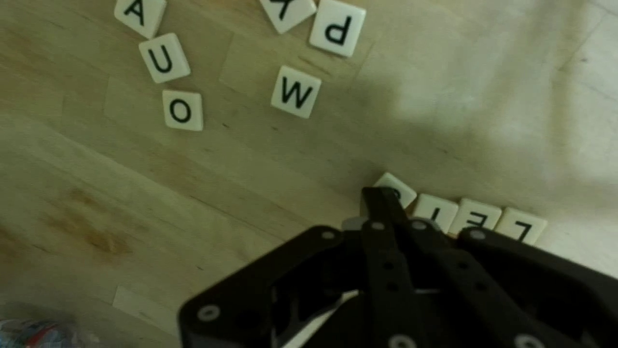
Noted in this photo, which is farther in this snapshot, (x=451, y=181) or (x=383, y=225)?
(x=451, y=181)

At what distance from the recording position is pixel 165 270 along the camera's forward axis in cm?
22.6

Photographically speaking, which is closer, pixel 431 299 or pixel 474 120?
pixel 431 299

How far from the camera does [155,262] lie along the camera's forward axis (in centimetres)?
22.5

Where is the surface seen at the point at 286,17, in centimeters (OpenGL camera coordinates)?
(-1.0, 6.4, -14.3)

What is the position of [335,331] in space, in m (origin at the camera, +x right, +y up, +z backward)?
(0.006, -0.036, -0.083)

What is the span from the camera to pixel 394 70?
14.9 centimetres

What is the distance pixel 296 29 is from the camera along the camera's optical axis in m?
0.149

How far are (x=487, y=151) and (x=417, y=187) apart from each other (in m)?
0.034

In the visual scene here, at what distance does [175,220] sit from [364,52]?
0.141 m

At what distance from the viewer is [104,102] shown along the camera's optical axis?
0.594ft

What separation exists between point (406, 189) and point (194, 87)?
11.2 centimetres

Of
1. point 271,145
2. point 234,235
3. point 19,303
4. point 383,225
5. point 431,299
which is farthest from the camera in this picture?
point 19,303

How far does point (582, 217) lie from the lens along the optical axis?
16.2cm

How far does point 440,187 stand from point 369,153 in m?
0.037

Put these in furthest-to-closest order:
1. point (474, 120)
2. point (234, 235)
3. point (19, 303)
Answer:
point (19, 303), point (234, 235), point (474, 120)

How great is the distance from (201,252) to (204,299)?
0.130 metres

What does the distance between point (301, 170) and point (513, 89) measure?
9.9 cm

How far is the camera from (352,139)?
16.6cm

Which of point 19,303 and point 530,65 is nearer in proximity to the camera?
point 530,65

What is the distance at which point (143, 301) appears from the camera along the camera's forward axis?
0.798 ft

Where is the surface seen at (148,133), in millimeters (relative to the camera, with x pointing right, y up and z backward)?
(-85, 22, -184)

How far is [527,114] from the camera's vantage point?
14.7 cm
